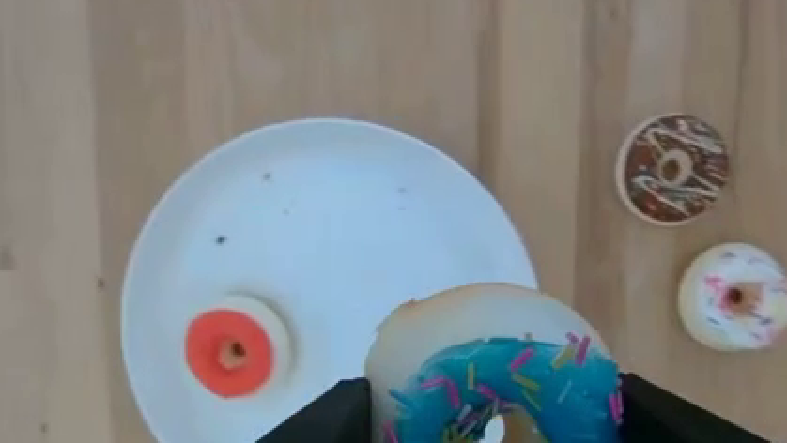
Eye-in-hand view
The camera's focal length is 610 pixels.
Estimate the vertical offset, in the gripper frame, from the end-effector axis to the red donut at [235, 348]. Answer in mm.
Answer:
69 millimetres down.
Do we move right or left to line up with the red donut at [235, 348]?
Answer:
Left.
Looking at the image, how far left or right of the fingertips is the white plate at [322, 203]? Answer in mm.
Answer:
60 millimetres left.
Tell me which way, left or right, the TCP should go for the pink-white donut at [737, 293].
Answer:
Right.
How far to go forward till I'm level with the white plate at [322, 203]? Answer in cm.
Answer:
Approx. 18.6 centimetres.
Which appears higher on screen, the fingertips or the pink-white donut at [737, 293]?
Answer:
The pink-white donut at [737, 293].
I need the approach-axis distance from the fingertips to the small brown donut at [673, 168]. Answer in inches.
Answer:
Approx. 6.7 inches.
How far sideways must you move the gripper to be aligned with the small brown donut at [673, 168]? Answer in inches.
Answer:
3.8 inches right.
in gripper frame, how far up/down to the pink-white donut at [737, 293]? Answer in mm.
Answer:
41 millimetres down.
